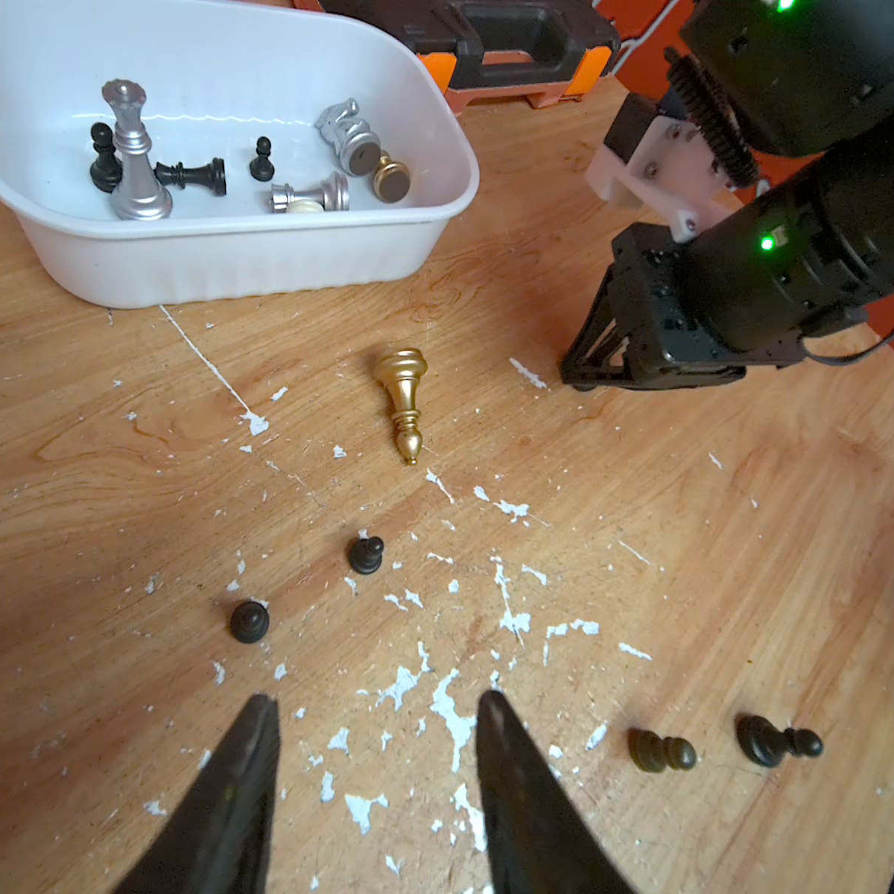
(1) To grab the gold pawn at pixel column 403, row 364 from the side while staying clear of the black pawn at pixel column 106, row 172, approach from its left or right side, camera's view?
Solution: right
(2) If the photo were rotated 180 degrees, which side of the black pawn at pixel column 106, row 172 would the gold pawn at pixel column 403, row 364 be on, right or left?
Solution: left
